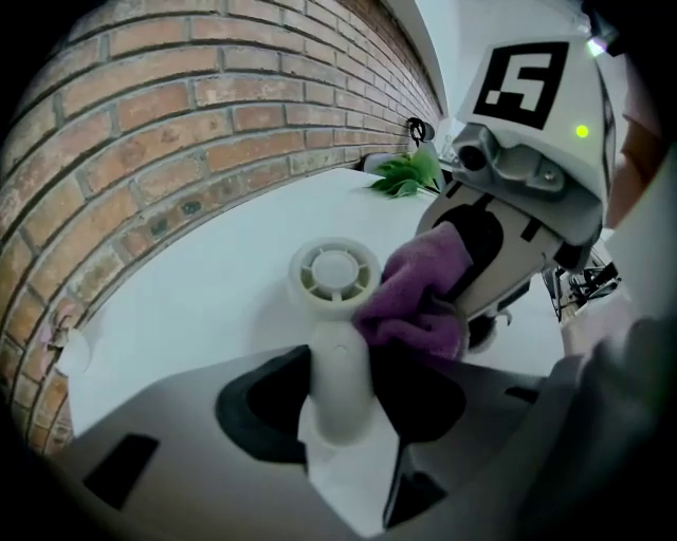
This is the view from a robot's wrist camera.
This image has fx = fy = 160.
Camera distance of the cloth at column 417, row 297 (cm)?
Approximately 7.9 cm

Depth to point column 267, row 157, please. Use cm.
Approximately 27.5 cm

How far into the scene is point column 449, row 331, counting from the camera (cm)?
Approximately 6.8 cm

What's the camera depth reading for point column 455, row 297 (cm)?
Approximately 8.1 cm

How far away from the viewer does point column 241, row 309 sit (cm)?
Approximately 13.5 cm

